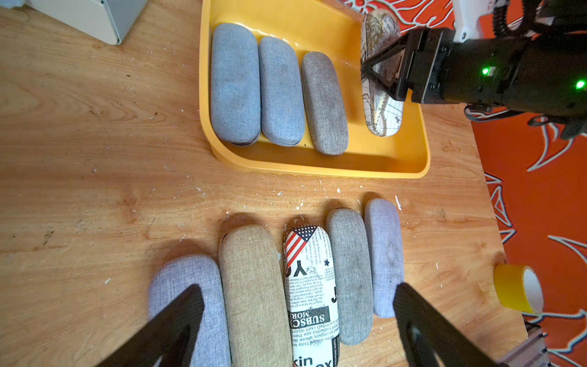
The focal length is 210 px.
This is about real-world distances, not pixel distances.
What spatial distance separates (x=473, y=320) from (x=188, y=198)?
562mm

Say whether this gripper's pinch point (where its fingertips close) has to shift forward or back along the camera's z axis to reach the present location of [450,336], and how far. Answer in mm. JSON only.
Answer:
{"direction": "back", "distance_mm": 32}

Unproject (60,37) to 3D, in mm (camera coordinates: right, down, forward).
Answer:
(-248, -138, 215)

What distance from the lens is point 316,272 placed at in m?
0.246

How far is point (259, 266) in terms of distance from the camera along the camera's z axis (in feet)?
0.719

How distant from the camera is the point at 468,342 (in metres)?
0.061

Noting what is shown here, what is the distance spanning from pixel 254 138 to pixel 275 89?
71 millimetres

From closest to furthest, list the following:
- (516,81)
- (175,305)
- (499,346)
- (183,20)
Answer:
(175,305) < (516,81) < (183,20) < (499,346)

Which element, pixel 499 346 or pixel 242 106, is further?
pixel 499 346

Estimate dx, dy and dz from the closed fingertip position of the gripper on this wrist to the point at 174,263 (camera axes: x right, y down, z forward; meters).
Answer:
(-0.115, 0.025, 0.099)

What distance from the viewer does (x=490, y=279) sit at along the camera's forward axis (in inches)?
18.45

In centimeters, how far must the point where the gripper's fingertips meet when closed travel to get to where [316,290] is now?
16.4

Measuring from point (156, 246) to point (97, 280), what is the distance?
50mm

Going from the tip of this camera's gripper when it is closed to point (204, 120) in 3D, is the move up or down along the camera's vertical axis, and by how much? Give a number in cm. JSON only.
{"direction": "up", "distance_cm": 10.1}

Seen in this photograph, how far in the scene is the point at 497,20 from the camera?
20.8 cm

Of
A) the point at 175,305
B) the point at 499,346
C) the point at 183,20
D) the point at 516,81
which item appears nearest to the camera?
the point at 175,305

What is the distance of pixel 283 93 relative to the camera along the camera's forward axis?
0.917 feet

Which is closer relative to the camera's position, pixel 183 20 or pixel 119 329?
pixel 119 329

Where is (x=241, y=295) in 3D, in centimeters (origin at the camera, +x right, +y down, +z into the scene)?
(-5.3, 10.9, 20.4)

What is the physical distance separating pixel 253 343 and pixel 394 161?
34.7 centimetres

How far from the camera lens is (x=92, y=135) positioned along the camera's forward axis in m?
0.209

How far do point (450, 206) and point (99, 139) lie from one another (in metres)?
0.615

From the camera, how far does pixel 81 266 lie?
0.606 feet

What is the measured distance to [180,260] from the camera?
0.646ft

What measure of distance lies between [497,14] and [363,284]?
315 millimetres

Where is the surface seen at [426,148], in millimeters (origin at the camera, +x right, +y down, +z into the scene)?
(221, -47, 347)
